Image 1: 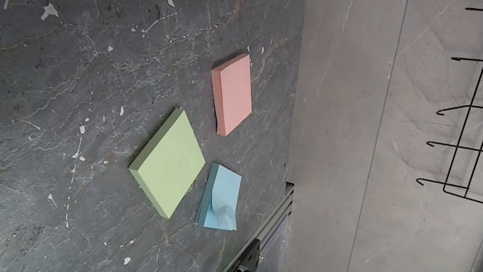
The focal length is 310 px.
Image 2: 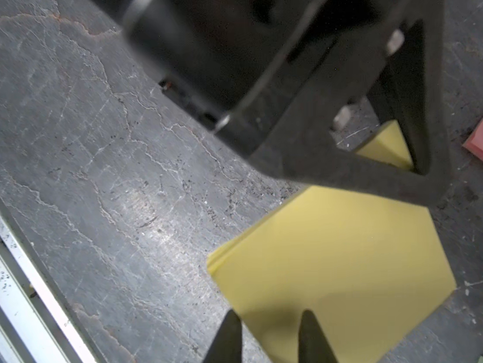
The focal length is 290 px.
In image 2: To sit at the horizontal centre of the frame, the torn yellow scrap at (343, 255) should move left.
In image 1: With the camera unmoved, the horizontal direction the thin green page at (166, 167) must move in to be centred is right.
